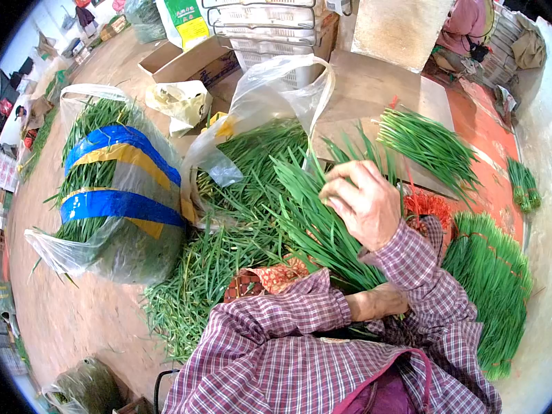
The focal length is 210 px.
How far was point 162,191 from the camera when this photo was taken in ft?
1.92

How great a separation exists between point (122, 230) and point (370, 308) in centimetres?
53.1

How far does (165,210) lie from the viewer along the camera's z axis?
0.59 m

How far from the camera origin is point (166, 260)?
0.62 m

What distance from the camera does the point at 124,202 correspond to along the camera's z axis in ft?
1.32

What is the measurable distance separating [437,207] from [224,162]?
84.4 cm

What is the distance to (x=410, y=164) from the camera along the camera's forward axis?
43.7cm

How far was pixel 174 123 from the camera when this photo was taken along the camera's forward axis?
95.3cm

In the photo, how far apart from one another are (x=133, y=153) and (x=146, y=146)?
0.07 metres

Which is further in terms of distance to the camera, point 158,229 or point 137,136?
point 158,229

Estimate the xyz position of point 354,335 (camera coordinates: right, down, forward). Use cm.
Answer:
(13.7, 23.2, 31.1)

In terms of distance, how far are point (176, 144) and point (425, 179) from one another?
3.694ft

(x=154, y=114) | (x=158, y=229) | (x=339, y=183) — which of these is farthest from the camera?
(x=154, y=114)

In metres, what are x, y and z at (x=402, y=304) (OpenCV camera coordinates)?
(0.228, 0.180, 0.307)

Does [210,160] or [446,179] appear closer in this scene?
[446,179]

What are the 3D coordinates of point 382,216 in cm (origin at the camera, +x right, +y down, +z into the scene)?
(12.2, 1.1, 22.4)

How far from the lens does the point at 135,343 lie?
2.335 ft

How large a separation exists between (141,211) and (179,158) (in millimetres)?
339

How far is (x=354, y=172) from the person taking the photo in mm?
238

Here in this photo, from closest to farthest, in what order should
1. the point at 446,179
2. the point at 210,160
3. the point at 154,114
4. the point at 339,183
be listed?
the point at 339,183, the point at 446,179, the point at 210,160, the point at 154,114

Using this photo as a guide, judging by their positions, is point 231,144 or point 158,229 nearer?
point 158,229

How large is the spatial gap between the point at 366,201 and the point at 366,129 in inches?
12.50

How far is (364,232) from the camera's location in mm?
241
